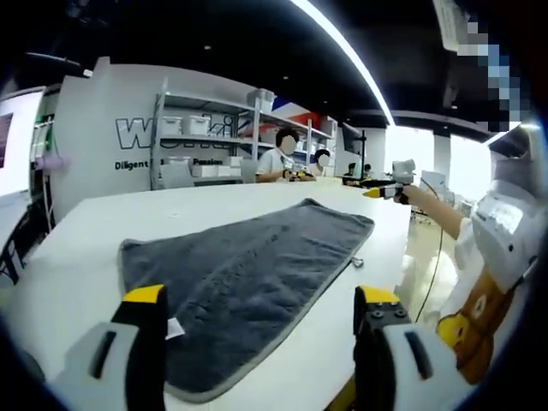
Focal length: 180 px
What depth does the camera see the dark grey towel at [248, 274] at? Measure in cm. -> 26.4 cm.
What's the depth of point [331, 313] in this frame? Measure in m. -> 0.197 m.
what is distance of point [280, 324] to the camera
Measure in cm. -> 17.1 cm.
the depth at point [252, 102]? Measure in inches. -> 114.3 in.
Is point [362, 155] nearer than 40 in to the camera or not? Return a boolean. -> False
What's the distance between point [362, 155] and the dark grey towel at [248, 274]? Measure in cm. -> 235.0 cm.
